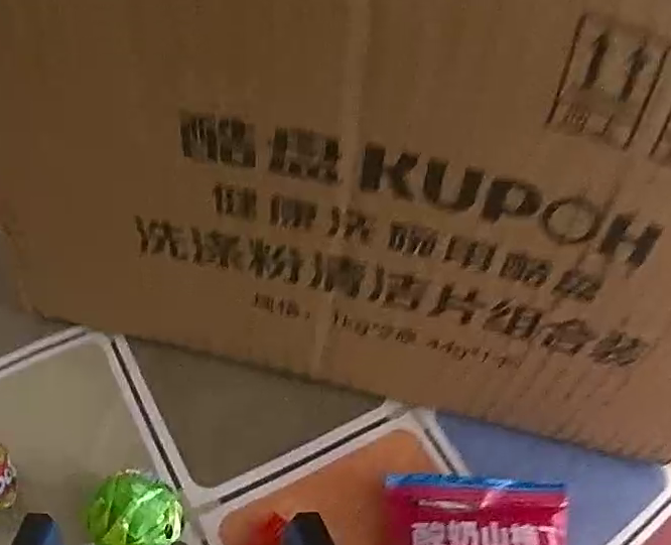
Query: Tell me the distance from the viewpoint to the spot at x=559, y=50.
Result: It's 9.5 centimetres away.
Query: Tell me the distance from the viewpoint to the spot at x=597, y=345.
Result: It's 14.6 centimetres away.
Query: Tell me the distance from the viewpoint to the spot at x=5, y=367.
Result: It's 18.2 centimetres away.
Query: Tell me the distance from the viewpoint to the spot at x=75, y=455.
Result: It's 16.5 centimetres away.
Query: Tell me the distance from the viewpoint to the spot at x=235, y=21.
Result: It's 10.3 centimetres away.
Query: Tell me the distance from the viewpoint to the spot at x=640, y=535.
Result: It's 16.9 centimetres away.
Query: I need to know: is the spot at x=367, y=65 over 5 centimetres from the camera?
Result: Yep
